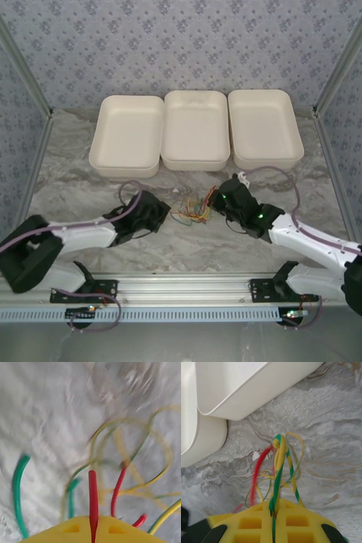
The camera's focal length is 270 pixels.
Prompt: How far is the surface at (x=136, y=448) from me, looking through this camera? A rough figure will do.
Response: 0.21 m

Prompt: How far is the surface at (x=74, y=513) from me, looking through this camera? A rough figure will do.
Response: 0.17 m

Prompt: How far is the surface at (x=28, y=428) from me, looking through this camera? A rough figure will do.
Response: 0.12 m

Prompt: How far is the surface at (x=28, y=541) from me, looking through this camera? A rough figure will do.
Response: 0.07 m

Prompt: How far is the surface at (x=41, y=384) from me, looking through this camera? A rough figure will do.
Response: 0.11 m

